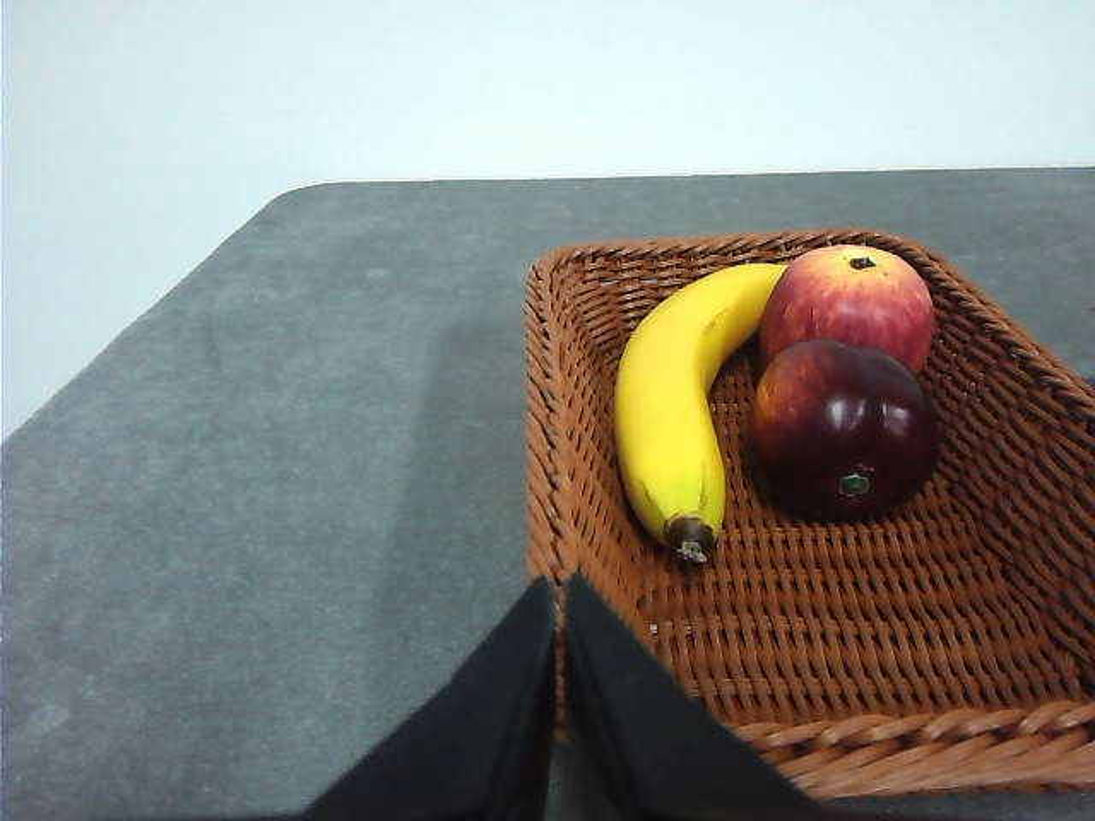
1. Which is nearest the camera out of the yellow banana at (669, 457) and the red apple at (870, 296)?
the yellow banana
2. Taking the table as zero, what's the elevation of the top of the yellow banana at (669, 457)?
approximately 5.7 cm
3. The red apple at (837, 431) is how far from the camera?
approximately 27.0 cm
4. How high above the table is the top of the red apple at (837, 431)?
approximately 6.5 cm
